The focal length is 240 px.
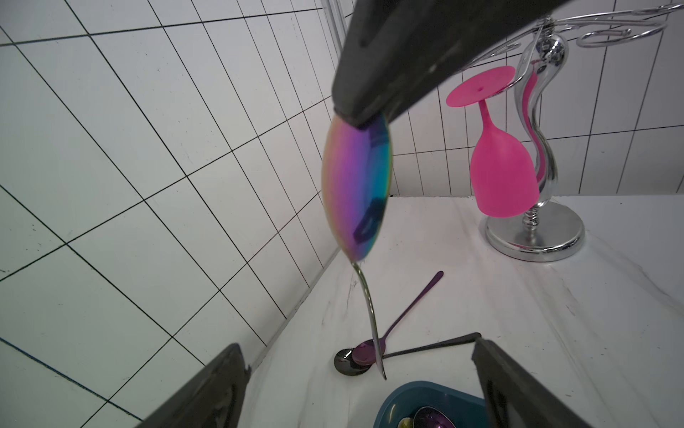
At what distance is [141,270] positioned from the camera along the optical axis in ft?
0.981

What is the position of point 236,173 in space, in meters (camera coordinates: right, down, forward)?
(-0.195, -0.064, 0.397)

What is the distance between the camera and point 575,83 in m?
0.431

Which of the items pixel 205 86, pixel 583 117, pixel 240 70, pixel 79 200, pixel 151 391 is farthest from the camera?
pixel 583 117

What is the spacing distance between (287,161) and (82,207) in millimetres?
291

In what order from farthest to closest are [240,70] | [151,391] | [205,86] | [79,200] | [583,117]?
[583,117] → [240,70] → [205,86] → [151,391] → [79,200]

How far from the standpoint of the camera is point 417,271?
0.443 m

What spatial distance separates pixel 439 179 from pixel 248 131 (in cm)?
46.8

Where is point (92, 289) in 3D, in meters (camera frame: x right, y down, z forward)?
(-0.289, 0.076, 0.265)

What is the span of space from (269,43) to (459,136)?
17.22 inches

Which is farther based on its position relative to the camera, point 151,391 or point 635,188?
point 635,188

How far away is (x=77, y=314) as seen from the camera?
25.6cm

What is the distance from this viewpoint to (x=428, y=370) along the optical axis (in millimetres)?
313

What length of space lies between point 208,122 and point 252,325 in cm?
31.9

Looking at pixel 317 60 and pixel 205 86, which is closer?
pixel 205 86

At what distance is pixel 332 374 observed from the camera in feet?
1.137

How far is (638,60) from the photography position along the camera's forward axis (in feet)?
1.262

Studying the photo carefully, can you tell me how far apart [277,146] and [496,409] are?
1.530ft

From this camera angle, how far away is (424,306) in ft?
1.264

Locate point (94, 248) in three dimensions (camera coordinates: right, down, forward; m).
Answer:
(-0.288, 0.035, 0.266)

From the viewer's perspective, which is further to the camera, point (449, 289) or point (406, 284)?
point (406, 284)

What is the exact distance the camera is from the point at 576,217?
15.72 inches

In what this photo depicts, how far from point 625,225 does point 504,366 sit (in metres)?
0.504
